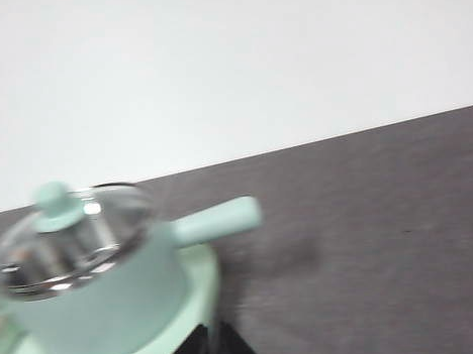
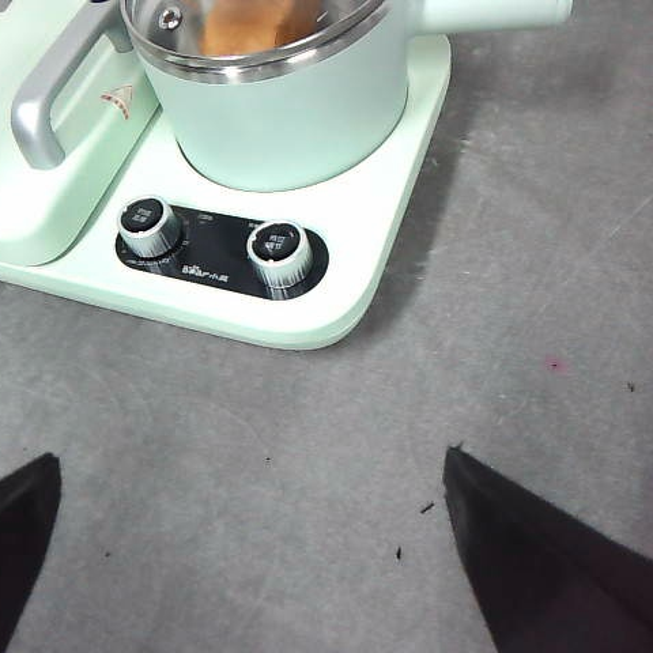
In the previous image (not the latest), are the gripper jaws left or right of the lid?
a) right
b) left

a) right

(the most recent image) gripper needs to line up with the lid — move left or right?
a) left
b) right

a) left

